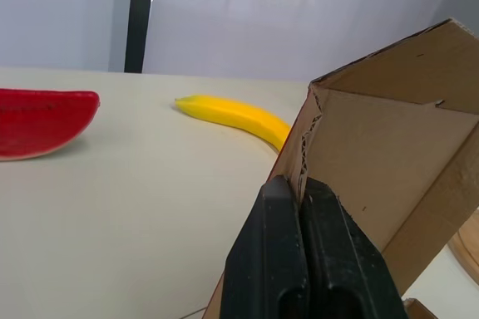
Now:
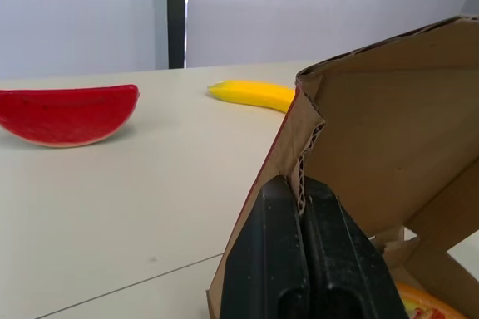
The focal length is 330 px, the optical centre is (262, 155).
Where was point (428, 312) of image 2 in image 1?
out of view
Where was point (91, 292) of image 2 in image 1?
out of view
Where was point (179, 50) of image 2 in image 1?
[137, 55]
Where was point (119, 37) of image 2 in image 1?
[69, 31]
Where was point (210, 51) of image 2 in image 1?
[172, 58]
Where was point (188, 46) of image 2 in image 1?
[148, 52]
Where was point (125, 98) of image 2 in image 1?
[81, 106]
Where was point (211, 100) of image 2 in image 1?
[178, 114]
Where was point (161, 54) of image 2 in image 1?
[117, 55]
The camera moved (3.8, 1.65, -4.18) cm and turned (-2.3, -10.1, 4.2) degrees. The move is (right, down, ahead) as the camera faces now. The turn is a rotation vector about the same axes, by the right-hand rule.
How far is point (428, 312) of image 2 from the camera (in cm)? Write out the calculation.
Same point in image 1: out of view, so can't triangulate
Estimated depth ≈ 22.2 cm
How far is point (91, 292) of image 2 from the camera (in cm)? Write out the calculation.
Same point in image 1: out of view, so can't triangulate
Estimated depth ≈ 22.6 cm
